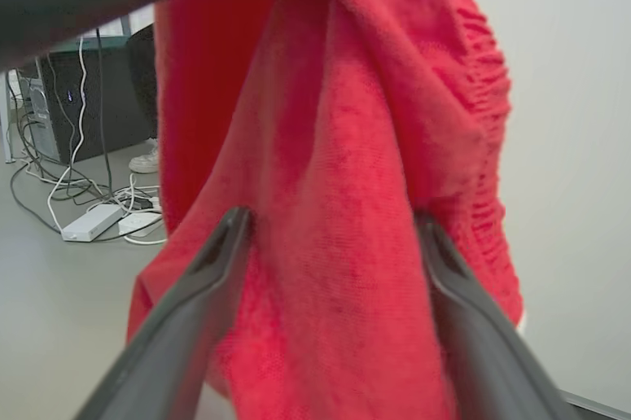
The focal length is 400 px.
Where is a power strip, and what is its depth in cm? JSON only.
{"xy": [98, 218], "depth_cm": 121.2}
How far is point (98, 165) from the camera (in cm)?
165.0
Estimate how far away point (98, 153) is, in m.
1.72
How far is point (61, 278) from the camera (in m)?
0.98
